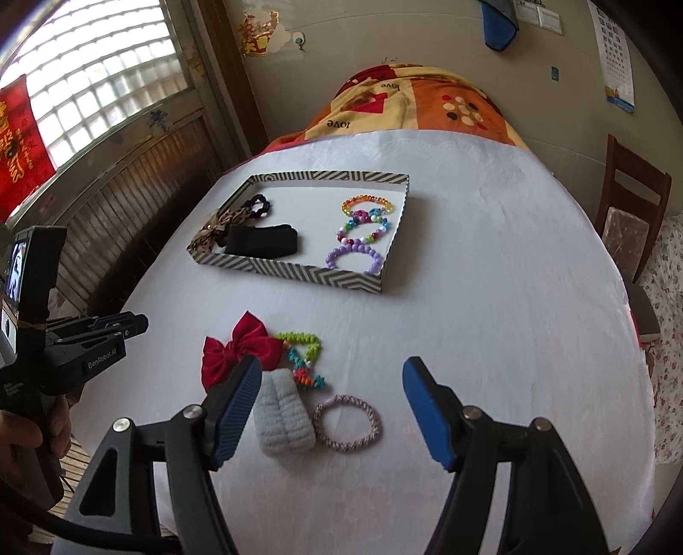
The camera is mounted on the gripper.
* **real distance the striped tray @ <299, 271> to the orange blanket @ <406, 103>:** 52.9 centimetres
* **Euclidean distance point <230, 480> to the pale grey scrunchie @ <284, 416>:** 10.0 centimetres
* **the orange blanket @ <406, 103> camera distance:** 50.4 centimetres
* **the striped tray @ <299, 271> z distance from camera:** 32.3 centimetres
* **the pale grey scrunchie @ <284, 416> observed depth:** 20.3 centimetres
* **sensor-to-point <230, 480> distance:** 19.7 centimetres
